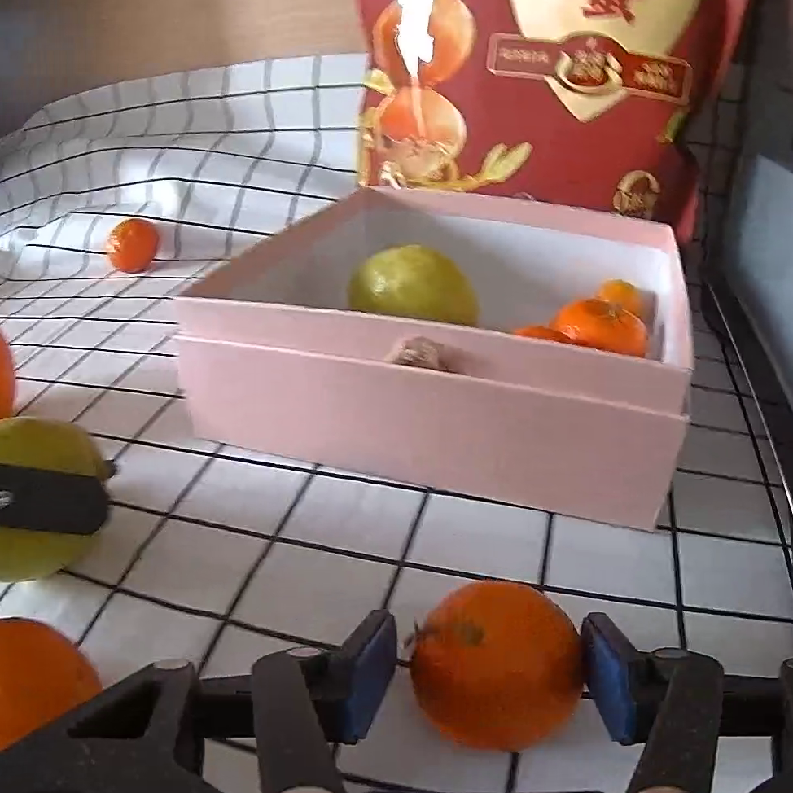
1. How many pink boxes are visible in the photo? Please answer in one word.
One
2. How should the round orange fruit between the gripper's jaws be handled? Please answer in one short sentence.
It should be held with gentle, even pressure so that its skin is not bruised or pierced.
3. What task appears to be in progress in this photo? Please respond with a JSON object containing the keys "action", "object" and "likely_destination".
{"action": "pick and place", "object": "orange fruit", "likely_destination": "pink box"}
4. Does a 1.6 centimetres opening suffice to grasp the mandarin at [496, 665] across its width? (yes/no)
no
